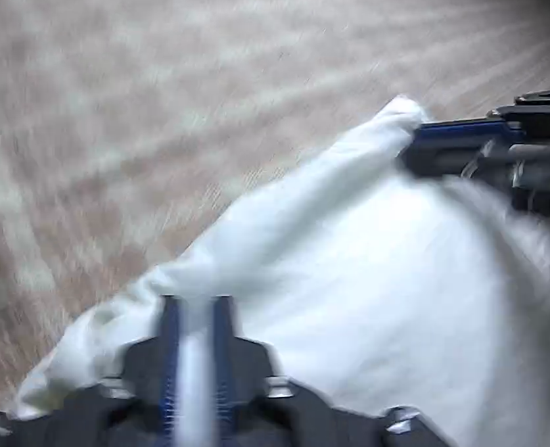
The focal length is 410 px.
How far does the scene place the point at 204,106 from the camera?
0.641 ft

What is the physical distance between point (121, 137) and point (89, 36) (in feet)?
0.26

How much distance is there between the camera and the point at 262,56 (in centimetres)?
22.6

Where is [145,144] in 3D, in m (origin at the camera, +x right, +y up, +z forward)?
(-0.059, 0.036, 0.176)

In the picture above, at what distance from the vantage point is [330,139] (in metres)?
0.21

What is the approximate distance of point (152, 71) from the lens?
19.7 cm

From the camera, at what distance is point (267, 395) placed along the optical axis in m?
0.08

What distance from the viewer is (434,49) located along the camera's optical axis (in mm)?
299

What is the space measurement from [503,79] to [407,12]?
11.0 cm

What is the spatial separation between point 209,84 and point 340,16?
0.14m

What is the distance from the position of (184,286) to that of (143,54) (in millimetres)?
141

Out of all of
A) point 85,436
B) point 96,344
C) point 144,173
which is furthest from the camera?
point 144,173

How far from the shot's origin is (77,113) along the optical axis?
0.17 metres

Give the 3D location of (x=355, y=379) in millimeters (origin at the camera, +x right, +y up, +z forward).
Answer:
(29, -53, 130)

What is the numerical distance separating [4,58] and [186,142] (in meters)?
0.12

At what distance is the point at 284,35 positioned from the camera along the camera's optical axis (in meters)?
0.24

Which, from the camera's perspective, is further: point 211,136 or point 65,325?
point 211,136

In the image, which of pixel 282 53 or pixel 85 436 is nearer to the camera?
pixel 85 436

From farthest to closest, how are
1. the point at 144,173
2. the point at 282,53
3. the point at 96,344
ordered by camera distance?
the point at 282,53 → the point at 144,173 → the point at 96,344

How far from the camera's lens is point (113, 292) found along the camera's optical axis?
144 millimetres

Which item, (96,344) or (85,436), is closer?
(85,436)

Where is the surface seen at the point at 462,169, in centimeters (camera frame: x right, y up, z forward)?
(9.5, 2.5, 18.8)

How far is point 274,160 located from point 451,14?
303mm
